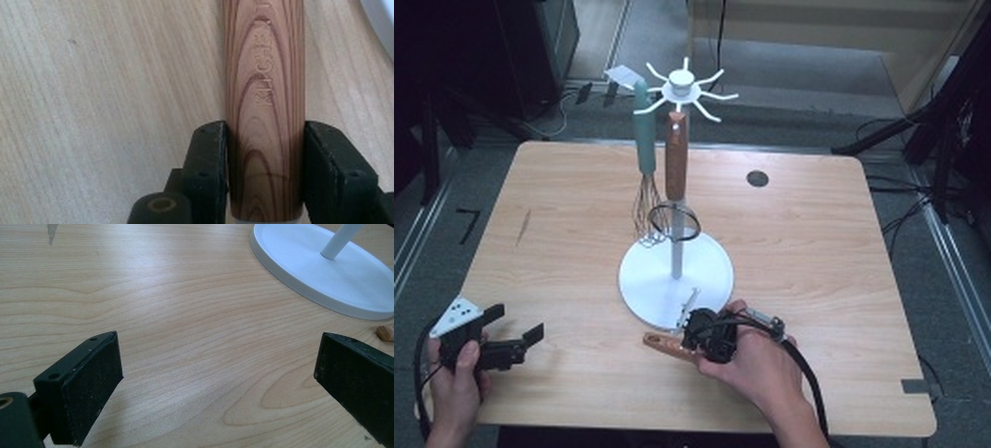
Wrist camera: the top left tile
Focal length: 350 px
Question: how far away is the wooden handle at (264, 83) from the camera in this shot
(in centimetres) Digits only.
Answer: 8.7

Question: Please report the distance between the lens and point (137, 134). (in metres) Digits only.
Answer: 0.116

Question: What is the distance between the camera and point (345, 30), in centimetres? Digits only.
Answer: 10.5

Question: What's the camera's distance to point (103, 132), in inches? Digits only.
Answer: 4.6

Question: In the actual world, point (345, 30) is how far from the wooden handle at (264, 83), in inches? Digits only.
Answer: 1.5

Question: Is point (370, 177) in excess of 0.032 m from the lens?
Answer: Yes.

